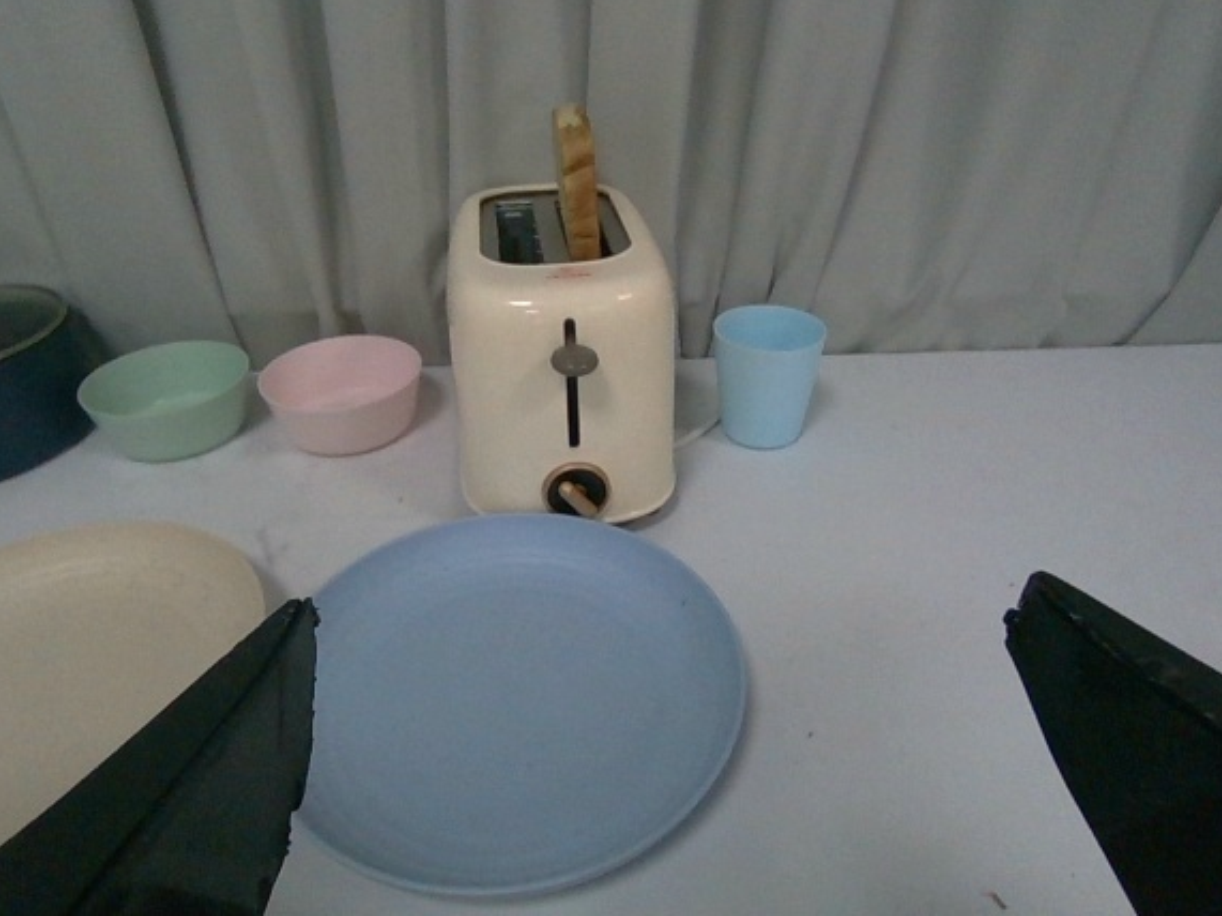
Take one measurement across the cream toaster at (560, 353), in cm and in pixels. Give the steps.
True size ≈ 12.4 cm
Opposite edges: (452, 353), (673, 353)
Size in the image = 673 - 452 = 221 px
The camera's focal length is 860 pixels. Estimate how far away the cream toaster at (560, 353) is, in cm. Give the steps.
Depth = focal length * true size / size in the image = 860 * 12.4 / 221 = 48.3 cm
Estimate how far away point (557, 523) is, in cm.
49.6
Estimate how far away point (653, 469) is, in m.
0.51
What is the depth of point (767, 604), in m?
0.47
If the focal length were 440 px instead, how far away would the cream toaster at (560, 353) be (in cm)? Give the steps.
Depth = focal length * true size / size in the image = 440 * 12.4 / 221 = 24.7 cm
